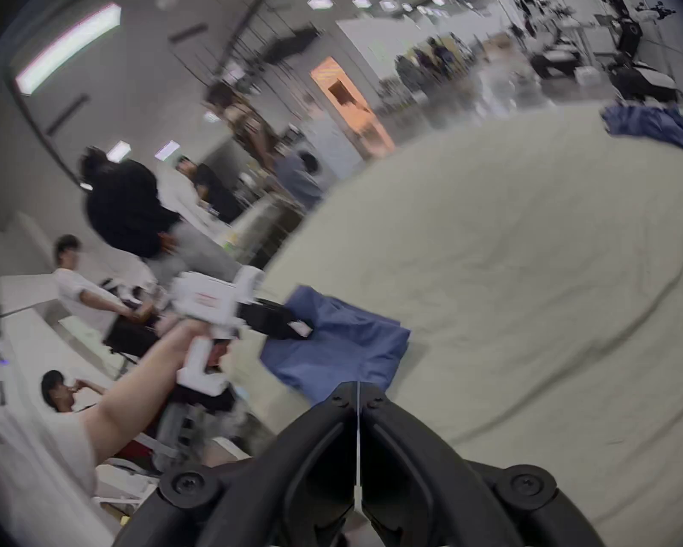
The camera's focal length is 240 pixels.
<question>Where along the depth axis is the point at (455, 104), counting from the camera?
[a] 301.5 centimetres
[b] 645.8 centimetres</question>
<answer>[a]</answer>
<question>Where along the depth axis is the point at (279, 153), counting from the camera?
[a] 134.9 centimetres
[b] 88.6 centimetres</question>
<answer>[a]</answer>
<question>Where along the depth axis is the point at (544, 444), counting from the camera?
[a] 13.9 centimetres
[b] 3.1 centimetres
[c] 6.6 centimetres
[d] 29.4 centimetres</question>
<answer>[a]</answer>
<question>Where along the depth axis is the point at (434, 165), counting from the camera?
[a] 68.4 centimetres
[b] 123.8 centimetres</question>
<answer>[a]</answer>
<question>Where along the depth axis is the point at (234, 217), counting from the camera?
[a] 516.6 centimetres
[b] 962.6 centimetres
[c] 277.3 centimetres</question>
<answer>[c]</answer>
